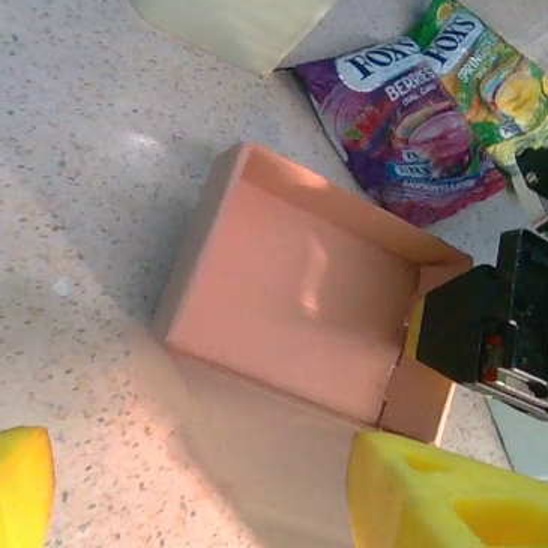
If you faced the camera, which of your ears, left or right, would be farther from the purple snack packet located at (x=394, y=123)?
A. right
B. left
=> A. right
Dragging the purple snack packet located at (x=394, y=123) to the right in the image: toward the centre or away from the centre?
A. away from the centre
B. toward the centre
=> A. away from the centre
